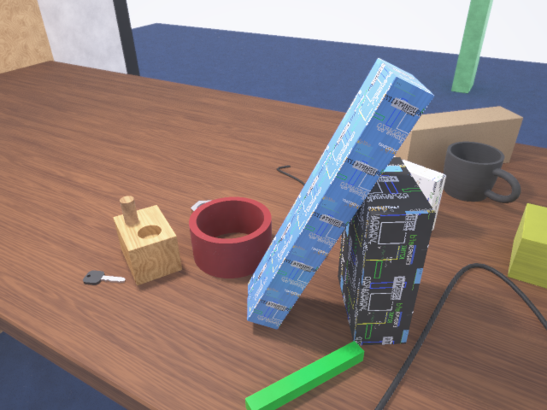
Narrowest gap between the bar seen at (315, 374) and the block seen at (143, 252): 18.4 cm
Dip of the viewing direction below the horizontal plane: 33°
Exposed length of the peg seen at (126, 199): 2.9 cm
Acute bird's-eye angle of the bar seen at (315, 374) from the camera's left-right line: 30°
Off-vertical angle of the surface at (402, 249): 0°
